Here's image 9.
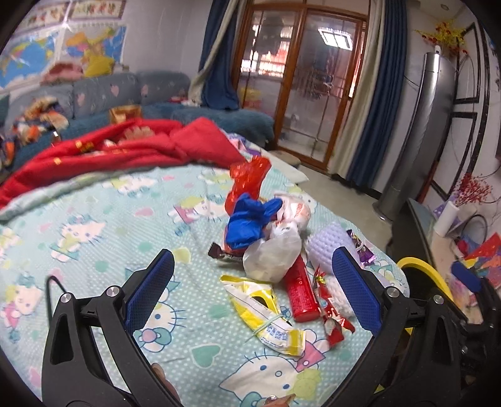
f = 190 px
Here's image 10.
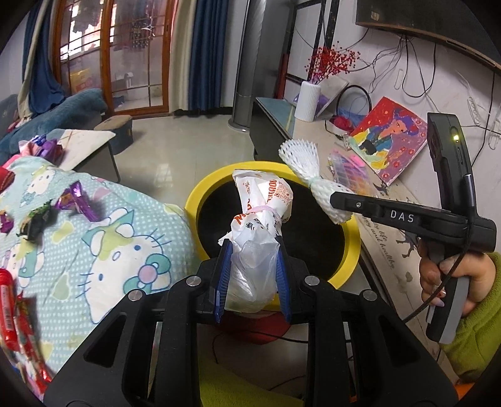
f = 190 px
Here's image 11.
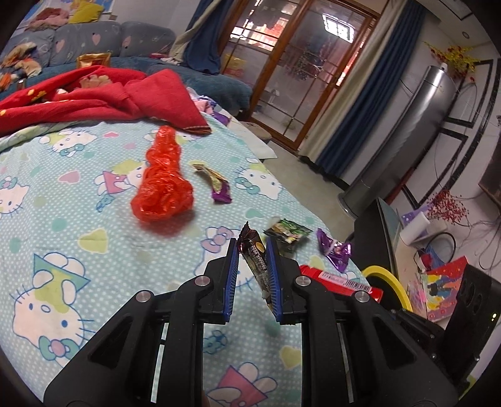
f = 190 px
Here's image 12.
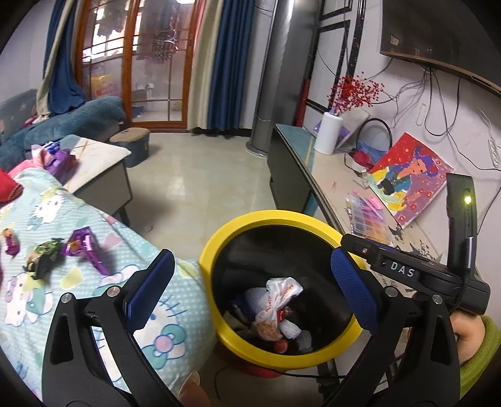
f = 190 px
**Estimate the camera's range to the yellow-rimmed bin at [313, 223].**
The yellow-rimmed bin at [313, 223] is at a depth of 34.6 centimeters.

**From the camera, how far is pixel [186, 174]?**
The camera sees pixel [186, 174] at a depth of 133.0 centimeters.

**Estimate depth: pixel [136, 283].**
The range from the camera to pixel [136, 283] is 7.0 centimeters.

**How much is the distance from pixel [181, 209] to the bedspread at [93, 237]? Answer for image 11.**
distance from pixel [181, 209] to the bedspread at [93, 237] is roughly 10.7 centimeters

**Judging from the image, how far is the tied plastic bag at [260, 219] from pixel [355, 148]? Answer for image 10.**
The straight-line distance between the tied plastic bag at [260, 219] and pixel [355, 148] is 72.1 centimeters.

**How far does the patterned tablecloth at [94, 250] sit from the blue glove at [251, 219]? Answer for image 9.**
The blue glove at [251, 219] and the patterned tablecloth at [94, 250] are 23.7 centimeters apart.

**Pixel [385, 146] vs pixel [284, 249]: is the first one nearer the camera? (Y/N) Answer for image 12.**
N

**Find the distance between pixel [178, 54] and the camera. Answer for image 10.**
Pixel [178, 54] lies at roughly 132.4 centimeters from the camera.

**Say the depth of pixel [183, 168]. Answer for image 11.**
The camera's distance to pixel [183, 168] comes out to 29.8 centimeters.

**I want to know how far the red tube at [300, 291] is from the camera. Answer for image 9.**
Seen from the camera, the red tube at [300, 291] lies at a depth of 20.3 centimeters.

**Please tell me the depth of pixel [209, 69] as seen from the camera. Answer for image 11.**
The image puts pixel [209, 69] at a depth of 182.4 centimeters.

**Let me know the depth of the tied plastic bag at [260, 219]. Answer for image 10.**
The distance from the camera to the tied plastic bag at [260, 219] is 14.0 centimeters.

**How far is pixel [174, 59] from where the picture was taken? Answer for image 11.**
Along the camera's viewing axis, pixel [174, 59] is 169.1 centimeters out.

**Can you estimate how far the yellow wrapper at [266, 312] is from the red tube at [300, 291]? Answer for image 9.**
Going straight from the red tube at [300, 291] to the yellow wrapper at [266, 312] covers 5.2 centimeters.

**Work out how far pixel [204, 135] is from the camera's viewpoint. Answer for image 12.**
The z-distance from the camera to pixel [204, 135] is 194.1 centimeters.

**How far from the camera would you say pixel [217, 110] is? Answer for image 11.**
Relative to the camera, pixel [217, 110] sits at a depth of 100.9 centimeters.

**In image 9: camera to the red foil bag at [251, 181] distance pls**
The depth of the red foil bag at [251, 181] is 26.5 centimeters.

